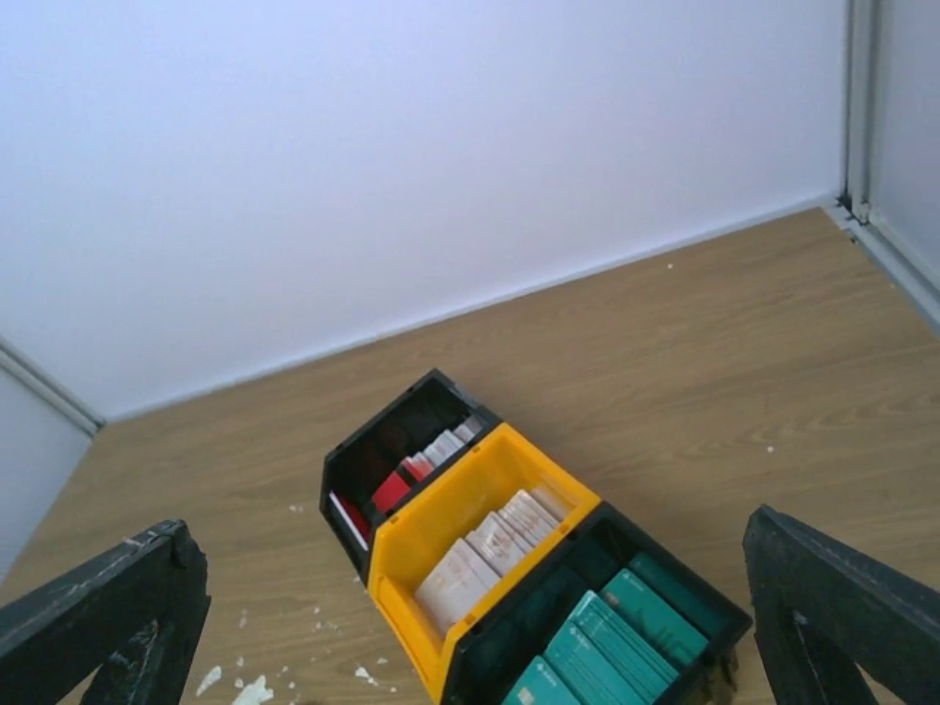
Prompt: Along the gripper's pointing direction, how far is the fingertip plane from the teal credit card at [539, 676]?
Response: 18.3 centimetres

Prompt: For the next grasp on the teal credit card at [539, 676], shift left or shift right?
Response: right

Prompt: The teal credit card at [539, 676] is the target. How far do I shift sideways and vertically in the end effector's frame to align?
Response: 4.6 centimetres to the right, 30.0 centimetres down

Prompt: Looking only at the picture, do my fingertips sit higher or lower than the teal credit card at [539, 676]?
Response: higher

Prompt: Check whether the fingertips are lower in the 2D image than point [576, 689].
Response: no

